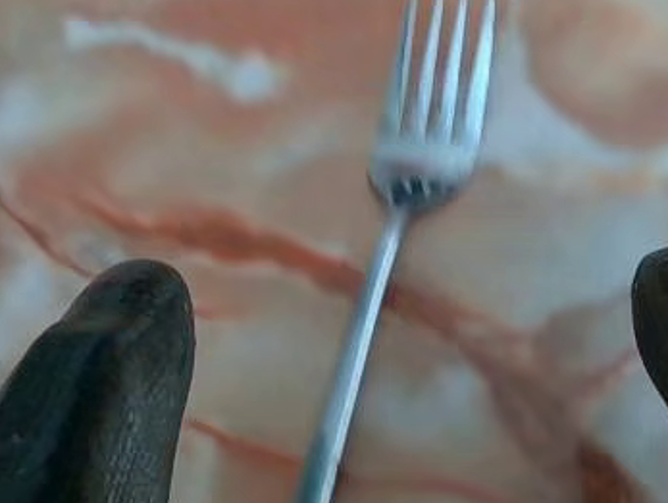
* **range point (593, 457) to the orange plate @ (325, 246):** No orange plate visible.
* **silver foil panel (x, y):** Not in the image.
